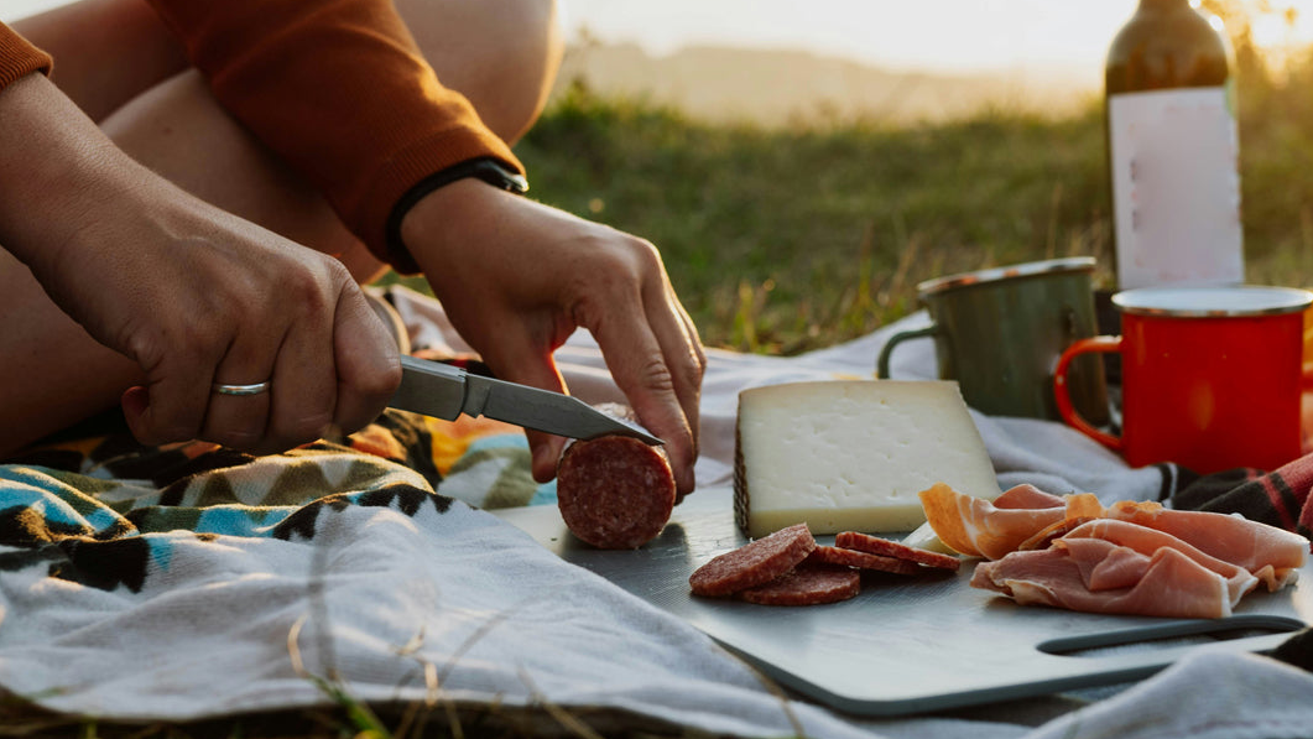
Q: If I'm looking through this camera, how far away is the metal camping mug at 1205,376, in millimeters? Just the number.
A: 714
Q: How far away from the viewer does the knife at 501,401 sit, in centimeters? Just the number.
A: 62.1
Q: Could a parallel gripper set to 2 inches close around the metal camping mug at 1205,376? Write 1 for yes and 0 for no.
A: 0
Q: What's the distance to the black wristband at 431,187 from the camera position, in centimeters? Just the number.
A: 68.9
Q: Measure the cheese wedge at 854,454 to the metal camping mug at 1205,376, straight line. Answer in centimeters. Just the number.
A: 16.4
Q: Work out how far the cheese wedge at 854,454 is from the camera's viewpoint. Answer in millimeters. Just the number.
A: 680
